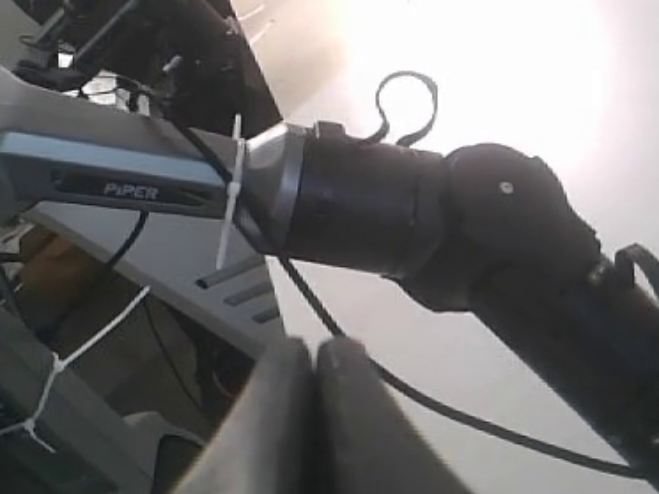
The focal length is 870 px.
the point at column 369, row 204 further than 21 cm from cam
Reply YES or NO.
YES
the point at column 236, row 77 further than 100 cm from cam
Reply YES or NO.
YES
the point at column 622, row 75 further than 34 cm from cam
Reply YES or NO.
YES
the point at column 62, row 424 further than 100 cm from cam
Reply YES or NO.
NO
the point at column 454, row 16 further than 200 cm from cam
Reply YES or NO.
NO
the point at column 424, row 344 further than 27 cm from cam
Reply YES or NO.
YES
